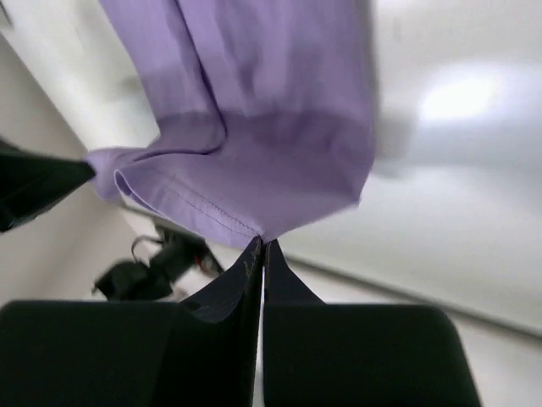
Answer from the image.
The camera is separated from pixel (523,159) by 15.0 centimetres.
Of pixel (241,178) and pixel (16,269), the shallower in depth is pixel (241,178).
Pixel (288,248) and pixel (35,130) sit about 61.0 centimetres from each other.
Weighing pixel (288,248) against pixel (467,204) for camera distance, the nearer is pixel (467,204).
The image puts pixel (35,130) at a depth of 65.6 centimetres.
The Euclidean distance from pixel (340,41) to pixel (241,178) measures 9.7 centimetres.
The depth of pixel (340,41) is 16.8 centimetres.
